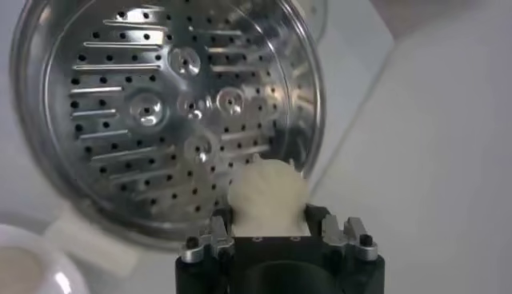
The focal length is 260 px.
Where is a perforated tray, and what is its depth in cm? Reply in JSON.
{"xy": [172, 112], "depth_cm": 31.9}
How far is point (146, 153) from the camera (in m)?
0.31
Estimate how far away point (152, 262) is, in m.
0.44
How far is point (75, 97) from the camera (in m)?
0.27
